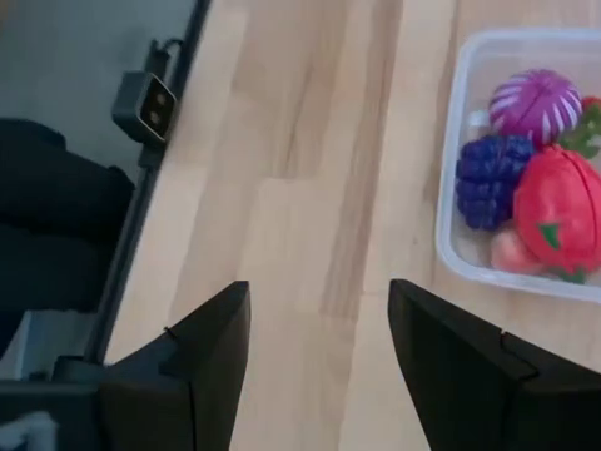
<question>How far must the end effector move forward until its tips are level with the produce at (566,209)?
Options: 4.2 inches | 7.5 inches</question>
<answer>4.2 inches</answer>
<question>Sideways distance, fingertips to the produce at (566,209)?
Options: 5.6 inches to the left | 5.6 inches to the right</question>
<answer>5.6 inches to the right</answer>
